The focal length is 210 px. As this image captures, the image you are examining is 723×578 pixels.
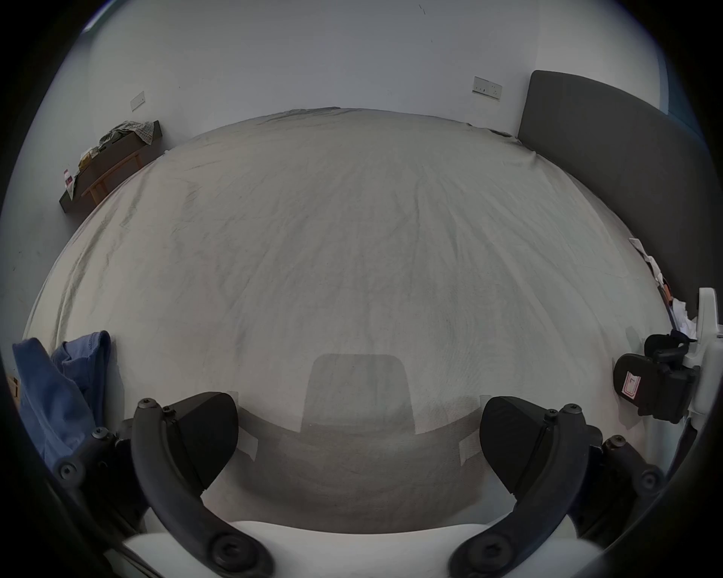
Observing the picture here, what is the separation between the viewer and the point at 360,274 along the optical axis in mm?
131

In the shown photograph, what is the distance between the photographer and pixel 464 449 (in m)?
0.067

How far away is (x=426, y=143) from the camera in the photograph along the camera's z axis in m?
0.358

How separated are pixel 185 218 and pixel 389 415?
26.8 centimetres

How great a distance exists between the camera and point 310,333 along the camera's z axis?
105 millimetres

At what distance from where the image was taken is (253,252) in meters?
0.142

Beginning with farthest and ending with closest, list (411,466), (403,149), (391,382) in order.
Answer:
(403,149) → (391,382) → (411,466)

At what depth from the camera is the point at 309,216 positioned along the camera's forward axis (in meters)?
0.169

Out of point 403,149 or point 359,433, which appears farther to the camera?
point 403,149

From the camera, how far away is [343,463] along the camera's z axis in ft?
0.222

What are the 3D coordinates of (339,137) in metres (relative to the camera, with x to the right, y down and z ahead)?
(-0.044, -0.303, 0.356)

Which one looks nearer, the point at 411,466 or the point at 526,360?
the point at 411,466

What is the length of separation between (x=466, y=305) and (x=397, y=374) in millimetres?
60

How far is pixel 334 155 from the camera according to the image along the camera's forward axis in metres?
0.274

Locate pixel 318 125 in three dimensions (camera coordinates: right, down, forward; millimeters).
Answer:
(-121, -458, 474)

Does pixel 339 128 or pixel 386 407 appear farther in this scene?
pixel 339 128

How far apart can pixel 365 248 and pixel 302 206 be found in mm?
81

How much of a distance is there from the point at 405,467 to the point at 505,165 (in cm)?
51.1

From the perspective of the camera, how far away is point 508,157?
0.397 m

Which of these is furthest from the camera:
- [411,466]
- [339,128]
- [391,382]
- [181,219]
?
[339,128]

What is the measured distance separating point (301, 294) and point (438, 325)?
78mm

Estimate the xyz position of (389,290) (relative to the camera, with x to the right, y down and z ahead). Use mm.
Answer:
(16, 0, 123)

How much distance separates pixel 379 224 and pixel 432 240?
43 millimetres
